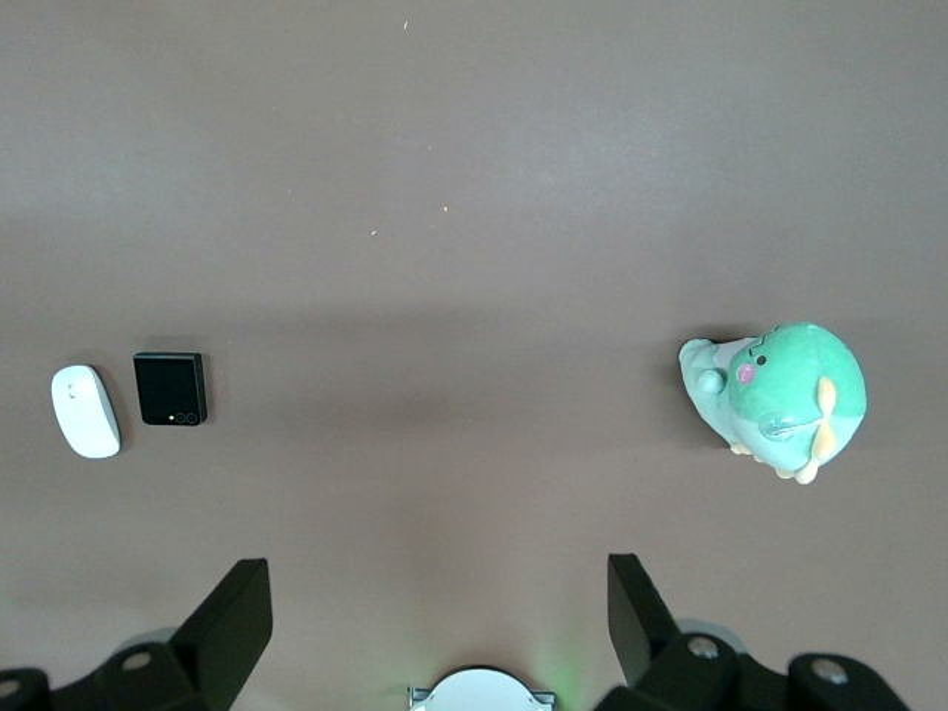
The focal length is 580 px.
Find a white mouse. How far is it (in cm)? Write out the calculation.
Pixel: (80, 399)
Edge pixels: (69, 366), (99, 457)
Span in pixels = √((99 − 69)² + (457 − 366)²) = 96 px
Real span ≈ 11.2 cm
Depth = focal length × real span ÷ span in pixels = 580 × 11.2 ÷ 96 = 67.7 cm
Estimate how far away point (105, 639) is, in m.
0.747
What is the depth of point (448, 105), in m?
0.574
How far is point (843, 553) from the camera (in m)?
0.659
